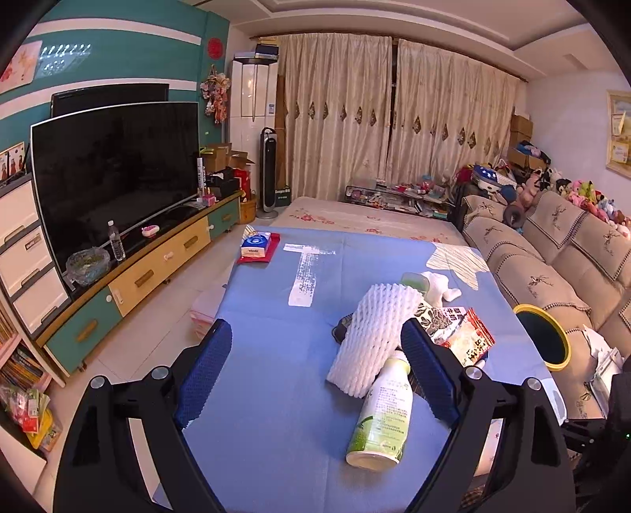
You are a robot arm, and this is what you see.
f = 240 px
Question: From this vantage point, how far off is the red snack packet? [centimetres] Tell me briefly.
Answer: Close to 26.7 centimeters.

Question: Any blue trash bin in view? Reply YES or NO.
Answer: NO

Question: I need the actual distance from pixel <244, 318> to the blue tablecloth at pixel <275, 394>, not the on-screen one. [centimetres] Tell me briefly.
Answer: The distance is about 14.5 centimeters.

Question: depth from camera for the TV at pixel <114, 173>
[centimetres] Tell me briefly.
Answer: 108.1 centimeters, roughly.

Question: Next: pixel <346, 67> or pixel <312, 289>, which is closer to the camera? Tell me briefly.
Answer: Should be pixel <312, 289>.

